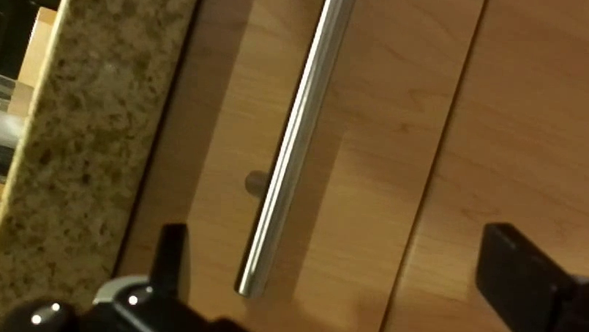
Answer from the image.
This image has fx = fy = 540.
### Tell me if the point at (121, 48) is beyond 41 centimetres from the camera. Reply YES or NO.
NO.

### Tell me if the point at (276, 319) is beyond 40 centimetres from the camera. Reply YES or NO.
NO.

### Tell me if the point at (268, 136) is beyond 50 centimetres from the camera. Reply YES or NO.
NO.

